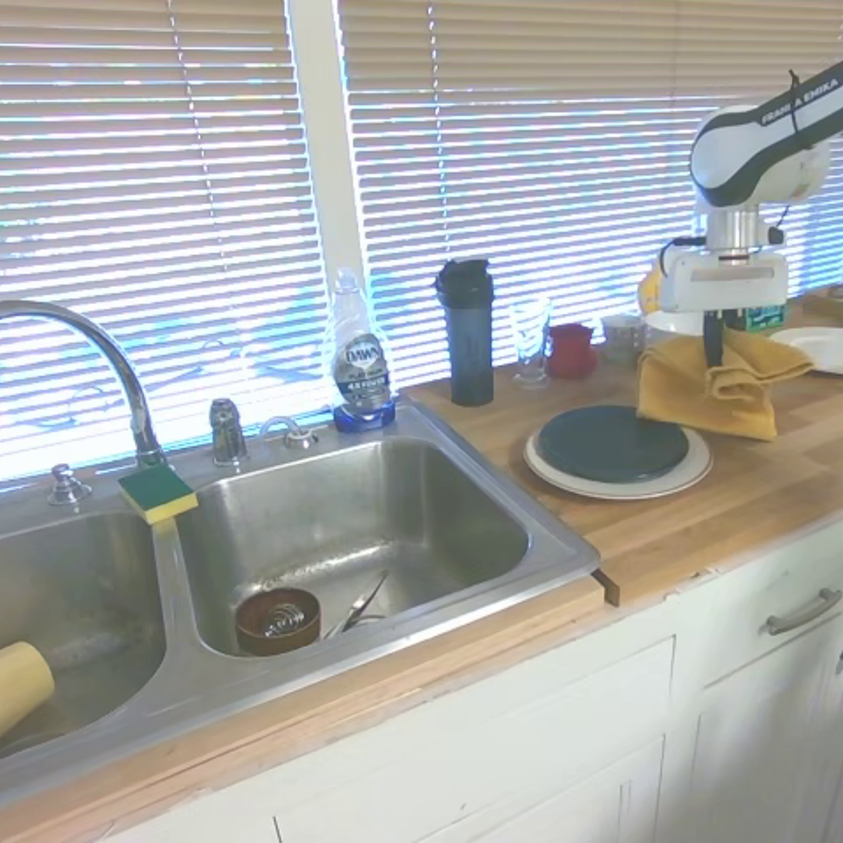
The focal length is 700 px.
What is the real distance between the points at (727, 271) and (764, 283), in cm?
6.3
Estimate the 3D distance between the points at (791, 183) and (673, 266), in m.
0.165
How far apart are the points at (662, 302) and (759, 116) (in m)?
0.254
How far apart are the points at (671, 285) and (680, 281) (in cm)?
1.3
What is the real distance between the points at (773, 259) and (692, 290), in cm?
13.4
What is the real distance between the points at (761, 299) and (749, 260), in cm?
6.0
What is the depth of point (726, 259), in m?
0.913
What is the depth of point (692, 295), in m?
0.912
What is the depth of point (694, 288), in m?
0.912
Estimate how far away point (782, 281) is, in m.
0.963
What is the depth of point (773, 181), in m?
0.789
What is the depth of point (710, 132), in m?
0.780
